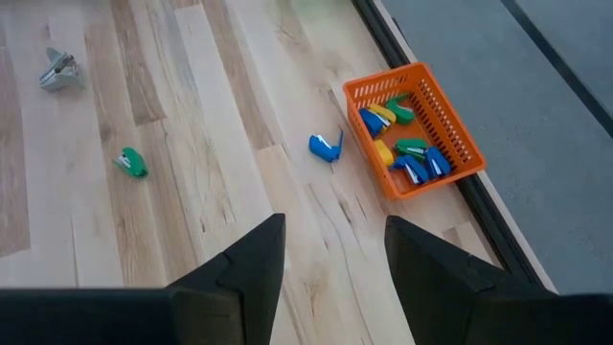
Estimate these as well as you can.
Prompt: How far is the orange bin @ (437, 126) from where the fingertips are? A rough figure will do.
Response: 33 cm

